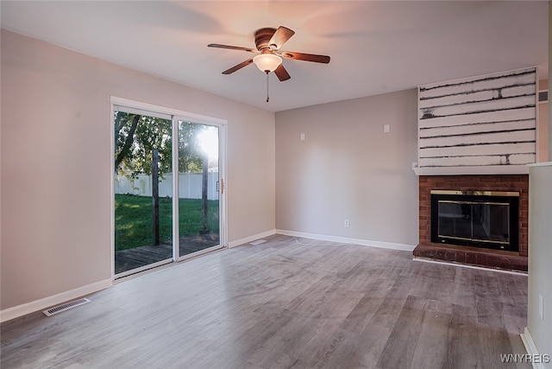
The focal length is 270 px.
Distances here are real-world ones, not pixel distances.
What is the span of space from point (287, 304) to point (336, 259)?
1.62m

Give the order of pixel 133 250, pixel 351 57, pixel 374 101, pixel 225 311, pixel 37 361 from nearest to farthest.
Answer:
pixel 37 361 → pixel 225 311 → pixel 351 57 → pixel 133 250 → pixel 374 101

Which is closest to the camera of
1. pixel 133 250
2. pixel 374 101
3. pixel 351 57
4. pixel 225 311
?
pixel 225 311

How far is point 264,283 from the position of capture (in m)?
3.19

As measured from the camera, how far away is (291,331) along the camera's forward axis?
2215 millimetres

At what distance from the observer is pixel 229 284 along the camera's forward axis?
3168mm

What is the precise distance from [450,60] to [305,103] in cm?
246

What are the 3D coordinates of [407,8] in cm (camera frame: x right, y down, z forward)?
(106, -142, 221)

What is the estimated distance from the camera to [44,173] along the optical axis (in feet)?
8.79

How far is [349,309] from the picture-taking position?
8.39 feet

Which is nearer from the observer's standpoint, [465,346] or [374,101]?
[465,346]

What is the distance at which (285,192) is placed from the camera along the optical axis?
5.81 metres

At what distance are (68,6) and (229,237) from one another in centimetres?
361

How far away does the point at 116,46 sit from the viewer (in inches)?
110

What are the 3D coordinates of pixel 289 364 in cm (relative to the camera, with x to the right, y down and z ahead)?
(9, 120, 183)

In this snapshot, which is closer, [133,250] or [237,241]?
[133,250]

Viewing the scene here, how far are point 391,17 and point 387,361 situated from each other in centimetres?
267

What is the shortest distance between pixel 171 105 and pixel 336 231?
11.6 ft

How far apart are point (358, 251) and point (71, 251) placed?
3.86 m

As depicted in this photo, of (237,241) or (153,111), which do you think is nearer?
(153,111)

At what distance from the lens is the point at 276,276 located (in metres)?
3.43

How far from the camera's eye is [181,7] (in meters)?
2.19

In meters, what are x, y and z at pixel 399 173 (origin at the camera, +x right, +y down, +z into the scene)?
(2.04, -0.18, 4.51)
